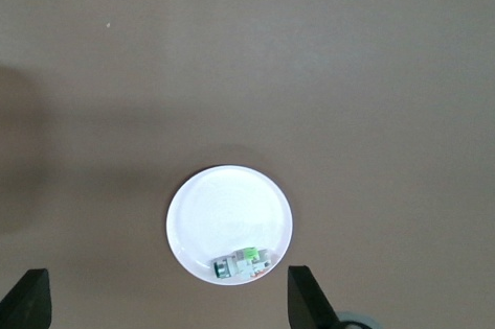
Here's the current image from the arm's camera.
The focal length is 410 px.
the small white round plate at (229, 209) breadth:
18.4 cm.
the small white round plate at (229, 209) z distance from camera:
60.3 cm.
